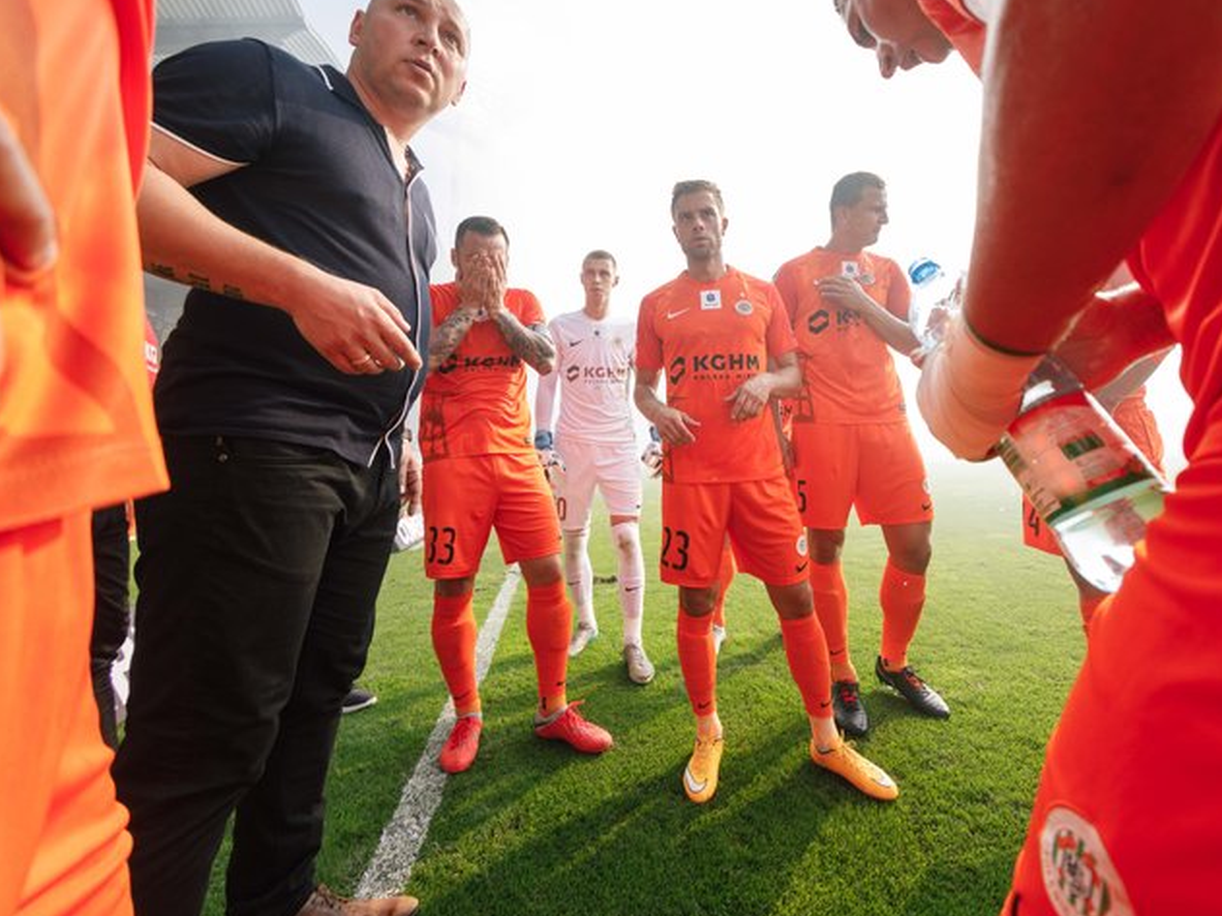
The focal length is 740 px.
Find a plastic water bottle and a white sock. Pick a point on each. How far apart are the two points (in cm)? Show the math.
Plastic water bottle: pixel (1081, 475), depth ≈ 85.7 cm
White sock: pixel (630, 578), depth ≈ 281.0 cm
Offset across the image ≈ 93.1 cm
Depth offset = 281.0 − 85.7 = 195.3 cm
Total distance = √(offset across the image² + depth offset²) = √(93.1² + 195.3²) = 216.4 cm
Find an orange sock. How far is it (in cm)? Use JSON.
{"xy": [550, 641], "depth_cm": 208.1}
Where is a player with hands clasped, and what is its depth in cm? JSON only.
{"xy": [490, 485], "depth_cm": 220.4}
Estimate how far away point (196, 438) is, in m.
1.128
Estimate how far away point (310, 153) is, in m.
1.221
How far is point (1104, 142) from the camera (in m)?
0.628
